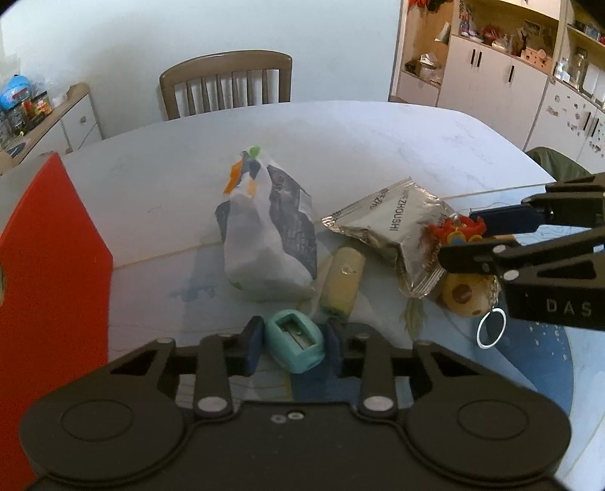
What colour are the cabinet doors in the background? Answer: The cabinet doors are white.
The orange plush keychain toy at (454, 230) — depth? I need it in cm. Reply in plain English. Answer: The depth of the orange plush keychain toy at (454, 230) is 16.7 cm.
From this vantage point, how far off is the table at (378, 151)? I need it in cm. Reply in plain English. Answer: Along the camera's viewing axis, the table at (378, 151) is 32.0 cm out.
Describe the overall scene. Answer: A black gripper is working over a pale table holding several small items, including a crumpled white package, a shiny wrapper and a trinket with a metal ring. Something flat and red stands at the left edge, and another black mechanical arm reaches in from the right. Behind the table are an empty chair, a pale wall and cabinets with cluttered shelves.
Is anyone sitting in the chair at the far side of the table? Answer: No, the chair is empty.
